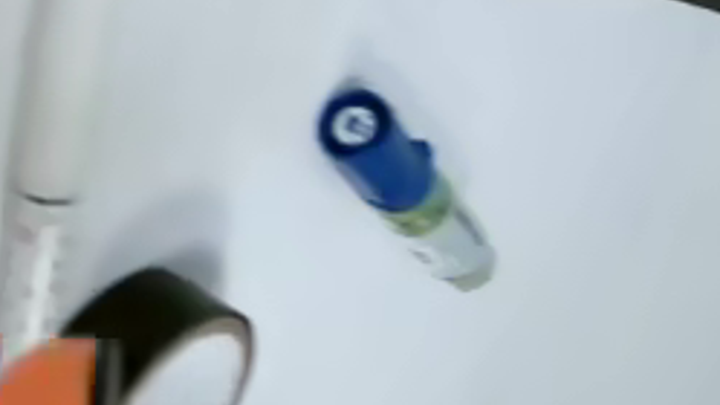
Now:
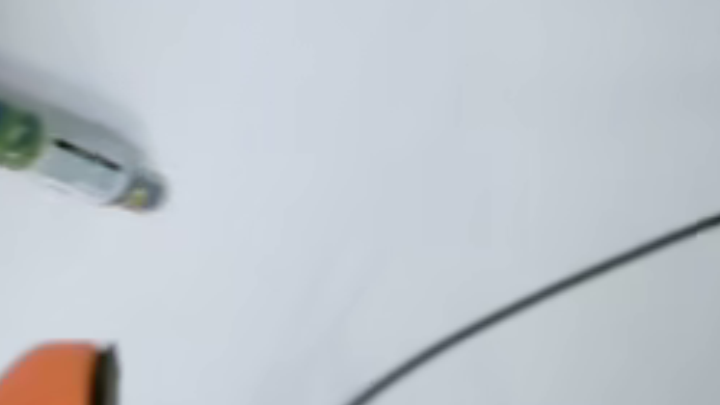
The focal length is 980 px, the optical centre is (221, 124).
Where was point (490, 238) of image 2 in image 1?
[608, 328]
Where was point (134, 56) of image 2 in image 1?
[487, 115]
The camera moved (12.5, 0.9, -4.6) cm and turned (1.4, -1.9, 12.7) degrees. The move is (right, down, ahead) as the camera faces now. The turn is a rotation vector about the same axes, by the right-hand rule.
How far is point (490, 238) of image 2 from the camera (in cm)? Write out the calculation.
Match in image 1: (608, 328)
Lens distortion: small
With the camera's turn undone = (608, 328) rotated by (-1.4, 1.9, -12.7) degrees = (687, 260)
Parallax in x = 687 − 490 = 197 px
Pixels from centre = 687 − 221 = 466 px
Depth = (focal length × move right − pixels from centre × move ahead) ÷ parallax = (980 × 12.5 − 466 × (-4.6)) ÷ 197 = (12250 − (-2143.6)) ÷ 197 = 14393.6 ÷ 197 = 73.1 cm
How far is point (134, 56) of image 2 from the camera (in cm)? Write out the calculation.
Match in image 1: (487, 115)
Lens distortion: small
With the camera's turn undone = (487, 115) rotated by (-1.4, 1.9, -12.7) degrees = (516, 76)
Parallax in x = 516 − 134 = 382 px
Pixels from centre = 516 − 221 = 295 px
Depth = (focal length × move right − pixels from centre × move ahead) ÷ parallax = (980 × 12.5 − 295 × (-4.6)) ÷ 382 = (12250 − (-1357)) ÷ 382 = 13607 ÷ 382 = 35.6 cm
